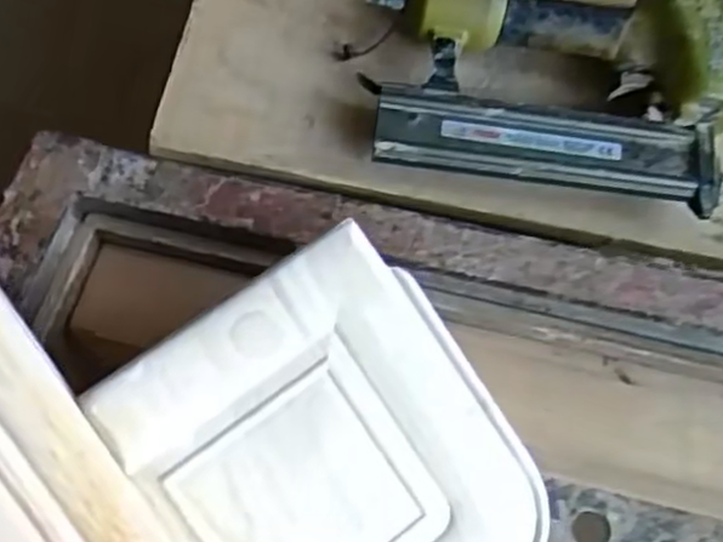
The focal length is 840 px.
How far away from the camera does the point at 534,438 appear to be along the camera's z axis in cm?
57.1

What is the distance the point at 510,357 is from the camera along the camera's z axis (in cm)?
58.3

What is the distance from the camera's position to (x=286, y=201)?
1.956 feet

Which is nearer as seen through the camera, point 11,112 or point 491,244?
point 491,244

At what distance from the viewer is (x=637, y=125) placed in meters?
0.601

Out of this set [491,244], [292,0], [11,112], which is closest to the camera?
[491,244]

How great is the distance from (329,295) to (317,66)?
0.228 m

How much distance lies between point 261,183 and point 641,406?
0.997 feet

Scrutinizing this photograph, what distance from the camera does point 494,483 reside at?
51.8 centimetres

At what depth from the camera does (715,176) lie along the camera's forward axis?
0.587 meters

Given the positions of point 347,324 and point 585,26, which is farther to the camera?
point 585,26

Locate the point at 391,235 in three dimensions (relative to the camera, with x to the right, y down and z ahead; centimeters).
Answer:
(2.0, -2.4, 58.0)

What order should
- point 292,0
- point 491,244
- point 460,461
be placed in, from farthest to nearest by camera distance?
point 292,0 > point 491,244 > point 460,461

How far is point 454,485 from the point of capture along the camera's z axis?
1.680ft

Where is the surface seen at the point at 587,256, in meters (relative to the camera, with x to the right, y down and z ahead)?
(0.153, -0.010, 0.568)

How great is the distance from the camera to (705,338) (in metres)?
0.551

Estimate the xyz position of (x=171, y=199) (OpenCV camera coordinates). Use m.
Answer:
(-0.133, -0.050, 0.591)

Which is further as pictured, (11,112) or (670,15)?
(11,112)

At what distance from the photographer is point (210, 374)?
47.7 centimetres

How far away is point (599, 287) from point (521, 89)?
0.189 m

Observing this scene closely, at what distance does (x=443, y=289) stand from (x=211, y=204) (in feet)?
0.565

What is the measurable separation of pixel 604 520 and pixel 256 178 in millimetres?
351

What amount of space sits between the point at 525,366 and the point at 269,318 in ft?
0.636
